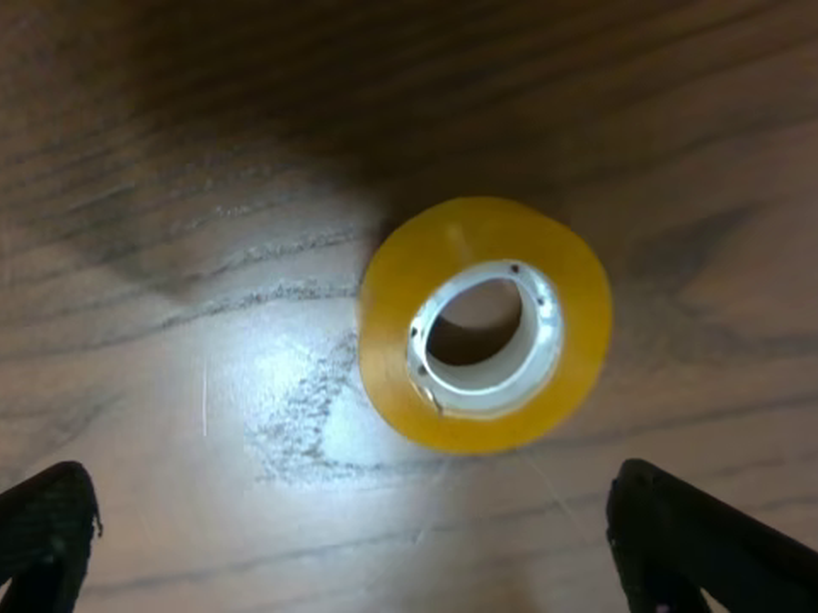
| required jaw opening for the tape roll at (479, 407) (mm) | 53 |
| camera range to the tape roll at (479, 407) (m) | 0.12 |
